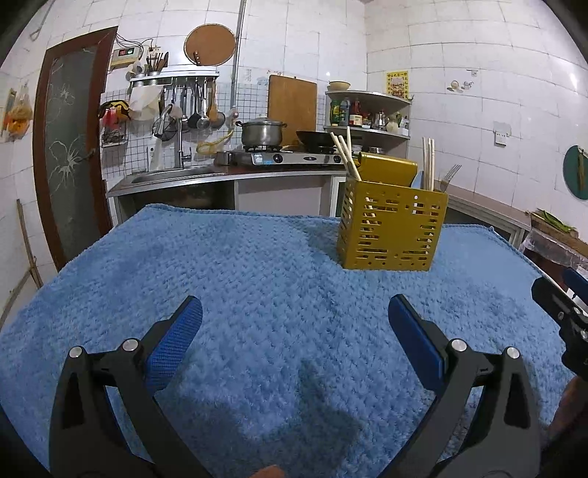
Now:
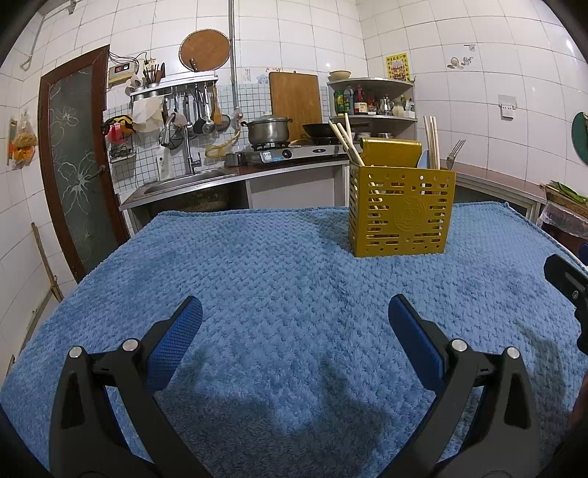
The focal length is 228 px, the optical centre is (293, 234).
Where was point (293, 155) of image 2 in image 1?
[284, 160]
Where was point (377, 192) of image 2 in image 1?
[370, 207]
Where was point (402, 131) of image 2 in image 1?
[394, 147]
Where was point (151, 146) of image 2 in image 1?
[144, 135]
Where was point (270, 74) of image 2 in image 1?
[271, 76]
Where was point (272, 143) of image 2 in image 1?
[264, 146]
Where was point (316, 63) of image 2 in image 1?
[317, 71]
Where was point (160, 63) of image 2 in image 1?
[164, 52]
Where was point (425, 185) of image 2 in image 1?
[417, 204]
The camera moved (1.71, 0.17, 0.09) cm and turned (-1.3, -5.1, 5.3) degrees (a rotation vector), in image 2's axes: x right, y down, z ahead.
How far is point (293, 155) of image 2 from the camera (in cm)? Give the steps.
Same point in image 1: (284, 160)
Lens distortion: small
With the camera's turn undone = (284, 160) rotated by (1.3, 5.1, -5.3) degrees = (297, 155)
Parallax in x = 297 − 293 = 4 px, too small to triangulate
Depth by eye ≈ 116.8 cm
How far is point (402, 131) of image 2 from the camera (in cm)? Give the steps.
Same point in image 1: (394, 147)
Lens distortion: too large to triangulate
Depth by eye ≈ 169.8 cm
